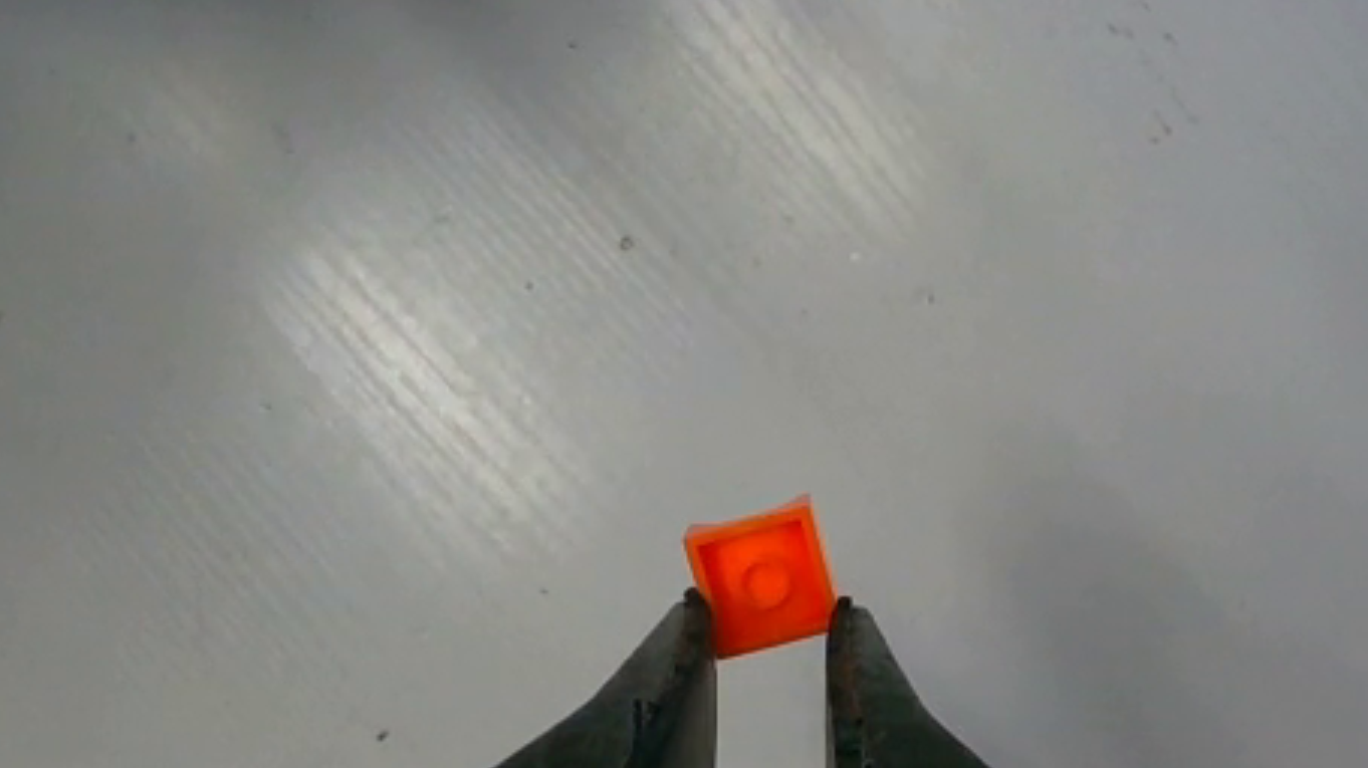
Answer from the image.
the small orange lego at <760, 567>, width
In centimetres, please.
1.6 cm.

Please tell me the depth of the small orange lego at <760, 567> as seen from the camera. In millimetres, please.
148 mm.

